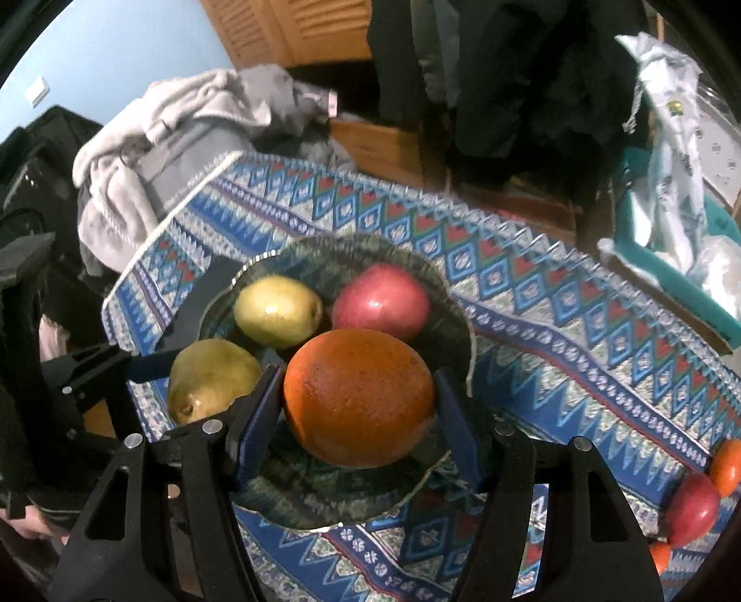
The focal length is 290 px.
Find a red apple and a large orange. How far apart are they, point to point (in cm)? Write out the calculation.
Red apple: pixel (384, 299), depth ≈ 18.6 cm
Large orange: pixel (359, 391), depth ≈ 9.1 cm
Difference in the image plane ≈ 3.5 cm
Depth difference = 18.6 − 9.1 = 9.5 cm
Total distance = √(difference in the image plane² + depth difference²) = √(3.5² + 9.5²) = 10.1 cm
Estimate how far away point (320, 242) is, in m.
0.260
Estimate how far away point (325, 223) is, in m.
0.321
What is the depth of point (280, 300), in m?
0.223
